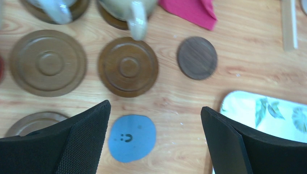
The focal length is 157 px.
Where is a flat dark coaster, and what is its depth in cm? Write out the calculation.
Position in the image: (197, 57)
Endpoints: (197, 36), (197, 80)
Apparent size = 80 - 36 = 44 px
True size ~ 8.9 cm
Distance from the camera = focal length * true size / apparent size = 157 * 8.9 / 44 = 31.8 cm
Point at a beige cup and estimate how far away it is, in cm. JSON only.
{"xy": [127, 11], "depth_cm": 22.3}
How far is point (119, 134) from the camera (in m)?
0.28
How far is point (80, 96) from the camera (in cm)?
26.6
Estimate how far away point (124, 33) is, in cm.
29.2
